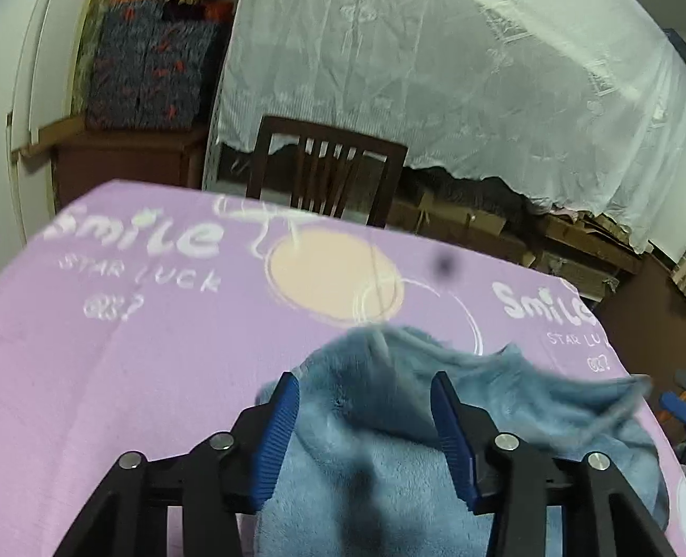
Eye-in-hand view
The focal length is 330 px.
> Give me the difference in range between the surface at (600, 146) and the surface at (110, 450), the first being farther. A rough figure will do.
That's about 697 mm.
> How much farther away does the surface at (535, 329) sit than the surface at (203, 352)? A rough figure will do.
Close to 161 mm.
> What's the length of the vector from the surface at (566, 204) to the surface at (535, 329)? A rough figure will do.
About 885 mm.
